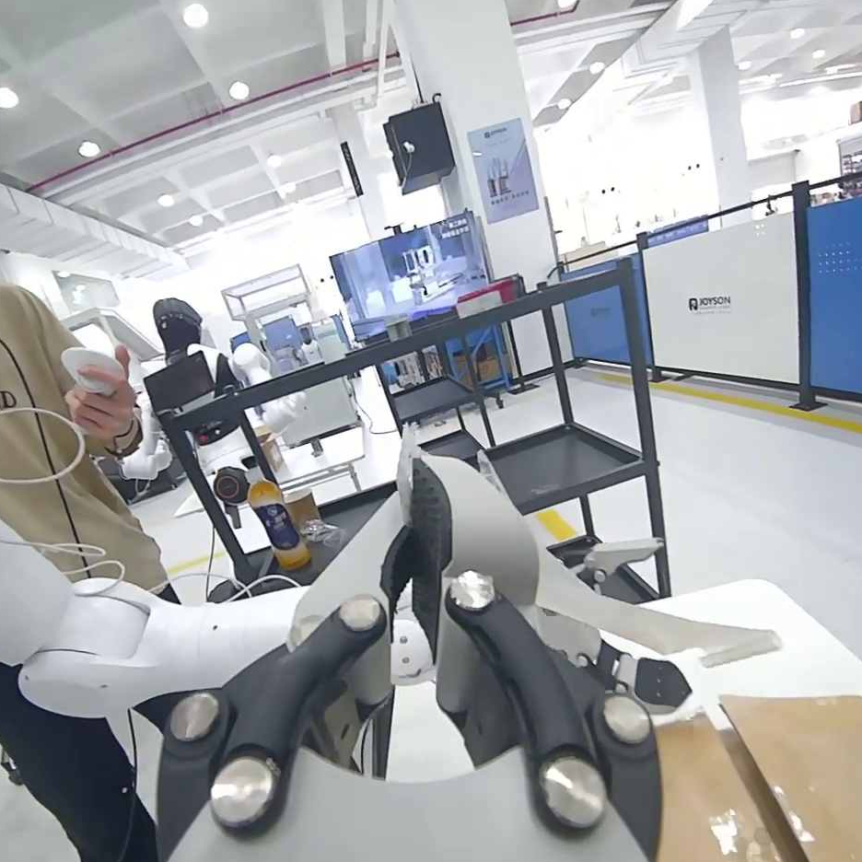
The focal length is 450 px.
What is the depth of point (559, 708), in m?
0.07
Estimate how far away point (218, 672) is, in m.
0.39
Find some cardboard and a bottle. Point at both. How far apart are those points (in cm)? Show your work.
Cardboard: pixel (854, 777), depth ≈ 26.8 cm
Bottle: pixel (264, 497), depth ≈ 79.8 cm
Gap across the image ≈ 59.2 cm
Depth gap = 79.8 - 26.8 = 53.0 cm
Distance = sqrt(gap across the image^2 + depth gap^2) = sqrt(59.2^2 + 53.0^2) = 79.5 cm
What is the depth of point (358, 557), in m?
0.11
